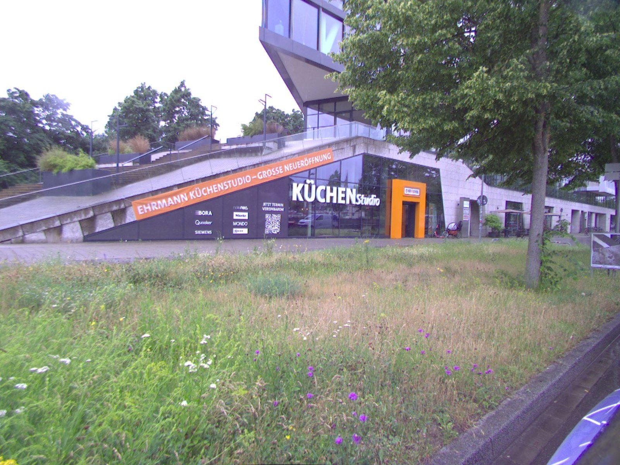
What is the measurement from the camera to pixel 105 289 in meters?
4.51

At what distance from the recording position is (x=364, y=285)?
7.29 m

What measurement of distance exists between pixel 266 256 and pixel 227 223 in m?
9.26

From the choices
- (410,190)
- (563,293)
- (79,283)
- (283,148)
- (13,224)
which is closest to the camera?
(79,283)

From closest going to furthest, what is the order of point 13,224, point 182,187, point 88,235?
point 13,224 → point 88,235 → point 182,187

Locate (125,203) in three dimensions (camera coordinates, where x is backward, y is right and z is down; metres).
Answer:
(-15.50, -7.65, -1.17)

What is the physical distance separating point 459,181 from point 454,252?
72.2 ft

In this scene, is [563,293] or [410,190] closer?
[563,293]

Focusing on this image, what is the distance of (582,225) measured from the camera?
65.9 metres

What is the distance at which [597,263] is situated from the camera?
34.3 feet

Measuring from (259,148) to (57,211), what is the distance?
11.3 m

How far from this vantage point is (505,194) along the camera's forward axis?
41.9 metres

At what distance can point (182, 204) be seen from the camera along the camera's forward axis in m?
17.1

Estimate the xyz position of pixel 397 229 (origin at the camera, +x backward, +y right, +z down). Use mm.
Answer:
(-27221, 6079, -229)

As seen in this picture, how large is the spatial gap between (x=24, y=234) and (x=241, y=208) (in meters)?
9.12

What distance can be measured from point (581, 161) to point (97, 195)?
21171 mm

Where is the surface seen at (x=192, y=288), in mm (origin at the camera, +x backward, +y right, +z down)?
(-6190, -1935, 884)

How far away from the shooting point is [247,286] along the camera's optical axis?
6.27 meters

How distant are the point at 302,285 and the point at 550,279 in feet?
16.0

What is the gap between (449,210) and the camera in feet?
109

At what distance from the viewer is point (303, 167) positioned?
2160cm

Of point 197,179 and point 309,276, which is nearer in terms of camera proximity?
point 309,276

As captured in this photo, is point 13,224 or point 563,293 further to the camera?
point 13,224
